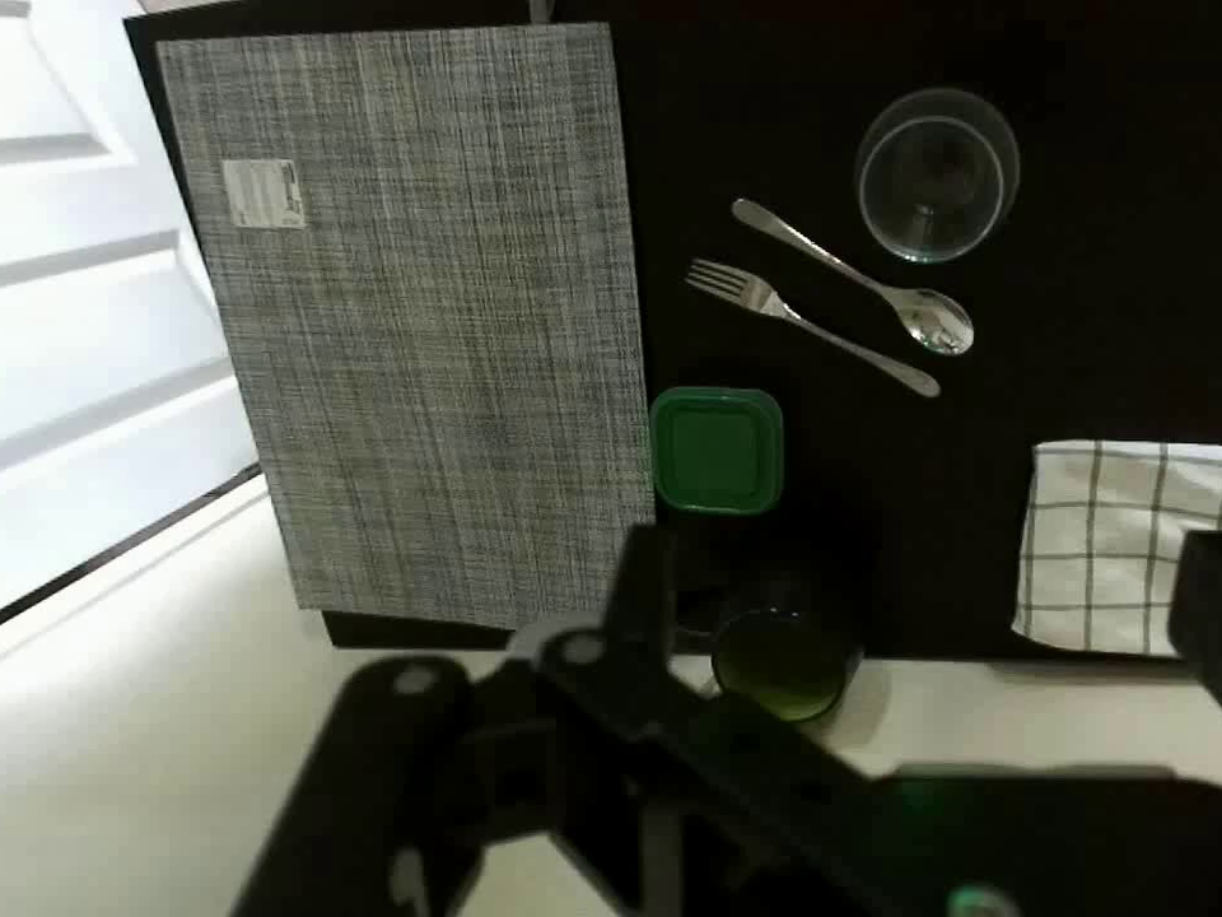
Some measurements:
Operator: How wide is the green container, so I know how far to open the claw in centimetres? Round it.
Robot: 9 cm.
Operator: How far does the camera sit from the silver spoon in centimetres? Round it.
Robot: 59 cm.
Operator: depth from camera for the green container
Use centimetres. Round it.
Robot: 62 cm.
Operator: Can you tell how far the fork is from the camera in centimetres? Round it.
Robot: 61 cm.
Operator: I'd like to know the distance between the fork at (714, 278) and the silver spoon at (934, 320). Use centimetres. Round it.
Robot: 15 cm.
